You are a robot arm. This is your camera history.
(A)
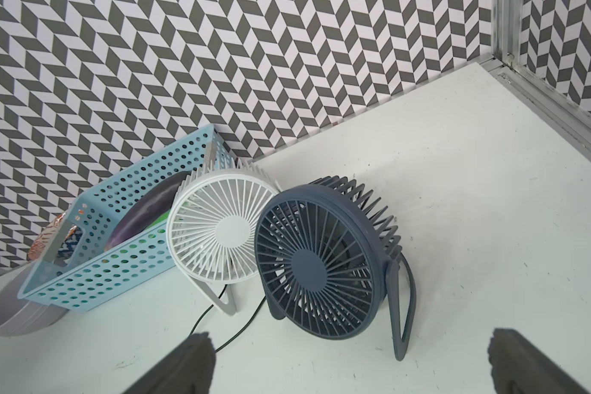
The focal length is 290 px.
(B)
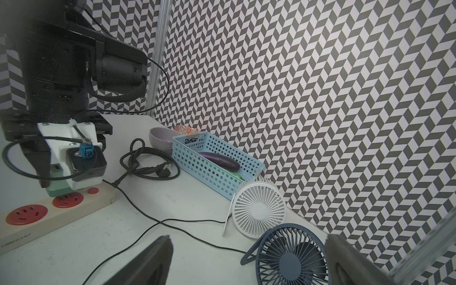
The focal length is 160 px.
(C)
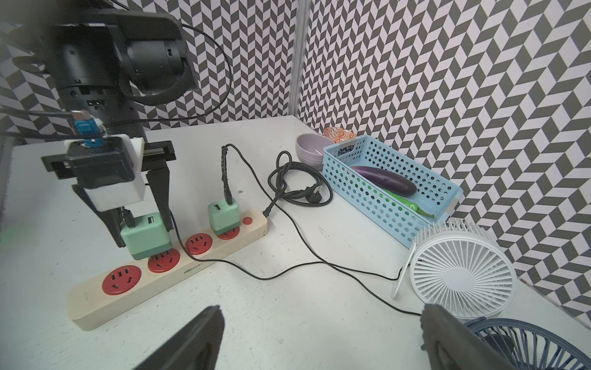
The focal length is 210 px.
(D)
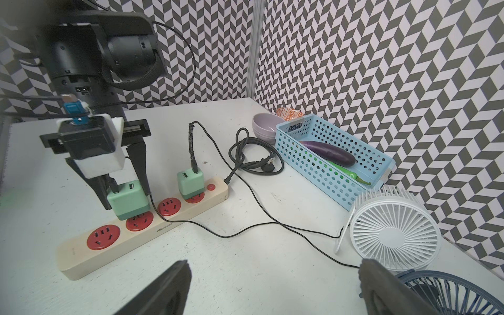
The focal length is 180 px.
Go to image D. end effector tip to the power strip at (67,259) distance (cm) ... 30.5
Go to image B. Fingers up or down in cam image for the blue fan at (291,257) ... down
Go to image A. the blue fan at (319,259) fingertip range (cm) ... 13.8
